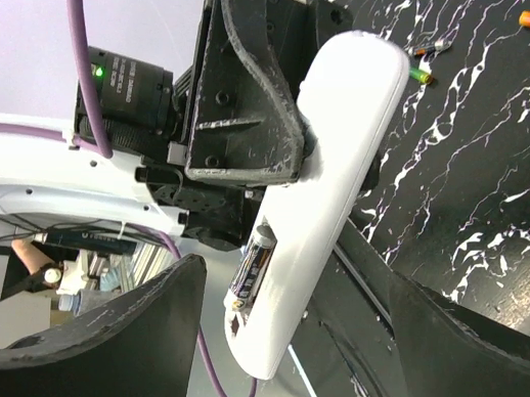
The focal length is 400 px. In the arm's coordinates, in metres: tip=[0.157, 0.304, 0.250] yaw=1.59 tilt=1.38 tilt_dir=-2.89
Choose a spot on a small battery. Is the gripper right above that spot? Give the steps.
Small battery: pixel (258, 252)
Where the gripper would land: (292, 282)
Gap right in the image ≈ -0.014 m
Gap up in the image ≈ 0.014 m
Image right, in the arm's axes = (cos(yaw), sin(yaw)) = (cos(1.59), sin(1.59)) = (-0.019, 1.000)
Image up, in the arm's axes = (-sin(yaw), cos(yaw)) = (-1.000, -0.019)
Move = gap right × image right + gap up × image up = -0.014 × (-0.019, 1.000) + 0.014 × (-1.000, -0.019) = (-0.014, -0.014) m
New position = tip + move = (0.157, 0.304) + (-0.014, -0.014) = (0.143, 0.290) m
Distance to move = √((-0.014)² + (-0.014)²) = 0.01980 m
Lined up (within 0.02 m)? 0.01980 < 0.02, so yes
